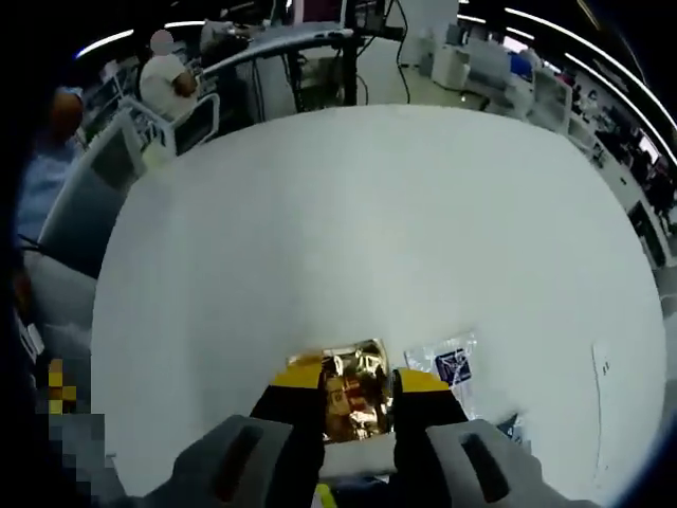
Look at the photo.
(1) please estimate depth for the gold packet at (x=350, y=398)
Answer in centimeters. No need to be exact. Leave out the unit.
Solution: 12
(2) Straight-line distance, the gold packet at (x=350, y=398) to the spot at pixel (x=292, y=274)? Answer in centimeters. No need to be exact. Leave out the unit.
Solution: 9
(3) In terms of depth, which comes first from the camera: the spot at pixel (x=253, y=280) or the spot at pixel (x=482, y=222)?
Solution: spot at pixel (x=253, y=280)
